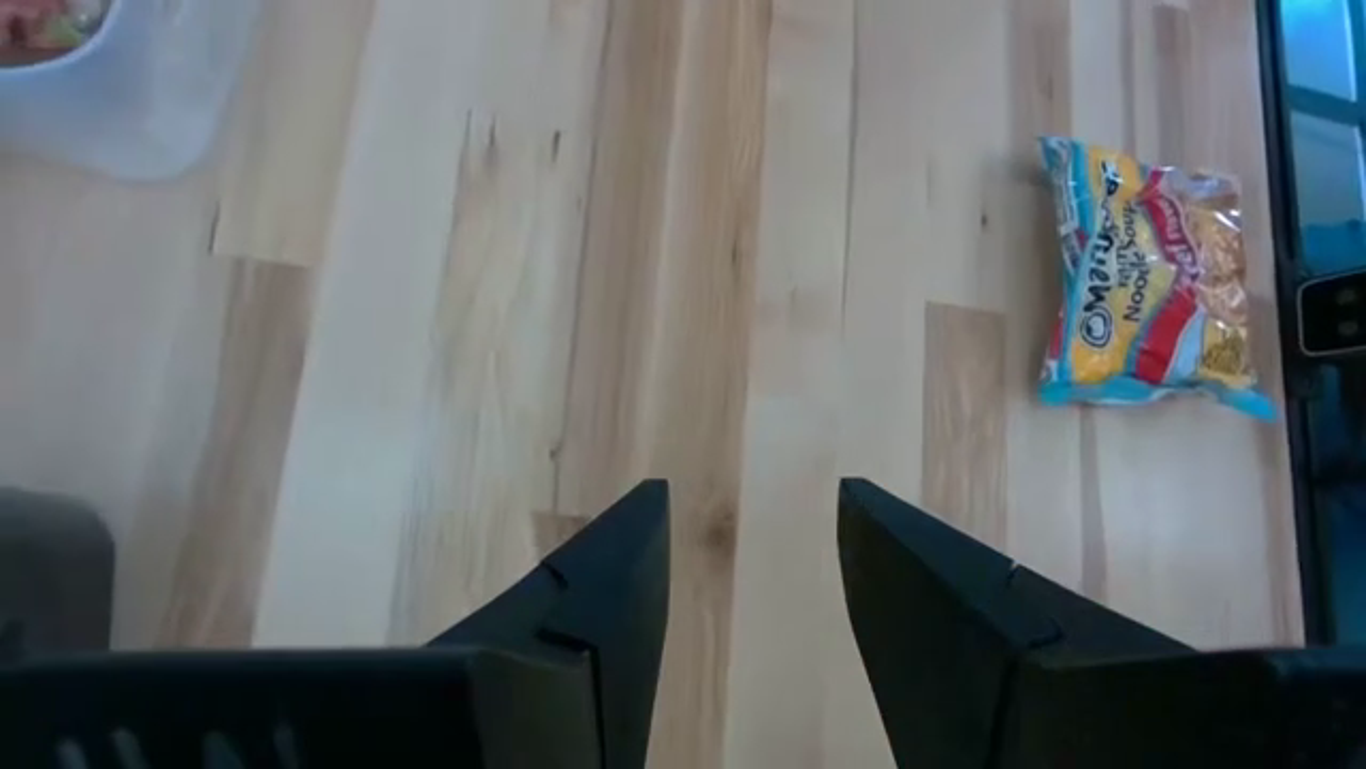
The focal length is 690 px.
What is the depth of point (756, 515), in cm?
29.7
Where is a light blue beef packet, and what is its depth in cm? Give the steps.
Pixel: (1147, 272)
Edge pixels: (1156, 167), (1156, 398)
Size in pixels = 398 - 167 = 231 px
Actual size: about 11.8 cm
Depth = focal length * actual size / size in pixels = 690 * 11.8 / 231 = 35.2 cm
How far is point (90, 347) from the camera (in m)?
0.242
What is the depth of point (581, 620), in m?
0.063
